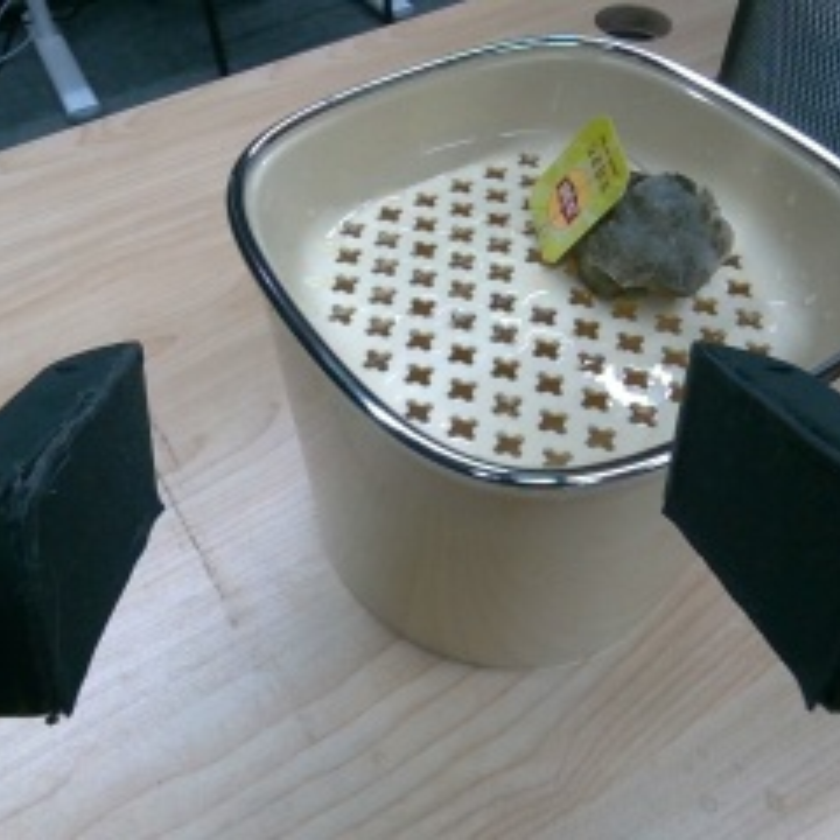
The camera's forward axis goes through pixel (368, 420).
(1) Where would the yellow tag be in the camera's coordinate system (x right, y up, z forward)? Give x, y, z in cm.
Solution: (5.6, 6.6, 19.7)
